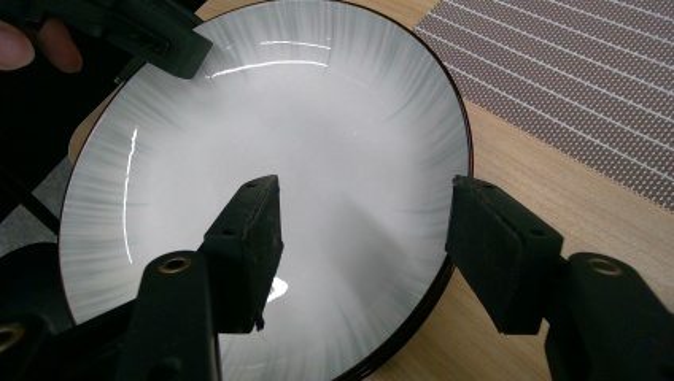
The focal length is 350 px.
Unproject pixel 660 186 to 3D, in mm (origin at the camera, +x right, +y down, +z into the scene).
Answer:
(134, -2, 142)

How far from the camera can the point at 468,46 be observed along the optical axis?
7.46 inches

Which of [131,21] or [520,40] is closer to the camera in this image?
[131,21]

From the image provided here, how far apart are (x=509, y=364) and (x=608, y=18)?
0.177m

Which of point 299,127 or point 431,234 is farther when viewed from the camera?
point 299,127

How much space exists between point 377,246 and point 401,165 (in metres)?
0.038

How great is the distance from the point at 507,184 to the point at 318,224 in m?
0.089

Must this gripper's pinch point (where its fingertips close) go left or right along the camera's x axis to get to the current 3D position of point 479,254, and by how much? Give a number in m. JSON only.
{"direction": "right", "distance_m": 0.026}

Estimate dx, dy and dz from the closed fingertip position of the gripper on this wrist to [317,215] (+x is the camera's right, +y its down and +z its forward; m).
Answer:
(-0.018, 0.005, 0.053)

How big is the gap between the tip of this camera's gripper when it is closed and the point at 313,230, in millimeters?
55

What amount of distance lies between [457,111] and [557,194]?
6.2 centimetres

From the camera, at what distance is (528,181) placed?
0.511ft

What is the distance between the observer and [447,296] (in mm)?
147

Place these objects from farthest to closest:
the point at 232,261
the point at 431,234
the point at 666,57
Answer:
the point at 666,57
the point at 431,234
the point at 232,261

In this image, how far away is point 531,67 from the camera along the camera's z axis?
176mm

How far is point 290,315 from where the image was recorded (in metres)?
0.148

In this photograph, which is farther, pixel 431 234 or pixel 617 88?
pixel 617 88

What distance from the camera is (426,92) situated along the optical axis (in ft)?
0.482

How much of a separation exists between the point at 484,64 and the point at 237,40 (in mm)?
131

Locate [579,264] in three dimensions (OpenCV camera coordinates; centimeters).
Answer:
(4.7, 1.4, 6.6)

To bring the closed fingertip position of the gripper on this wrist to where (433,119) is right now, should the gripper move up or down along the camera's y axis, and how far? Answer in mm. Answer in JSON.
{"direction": "up", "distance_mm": 37}

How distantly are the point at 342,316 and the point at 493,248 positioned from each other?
0.080 m

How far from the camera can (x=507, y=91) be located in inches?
6.85

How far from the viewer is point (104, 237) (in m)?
0.166

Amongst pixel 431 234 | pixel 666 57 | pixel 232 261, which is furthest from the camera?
pixel 666 57

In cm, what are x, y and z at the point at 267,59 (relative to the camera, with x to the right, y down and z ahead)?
(-3.7, -7.1, 18.5)

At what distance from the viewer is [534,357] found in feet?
0.430
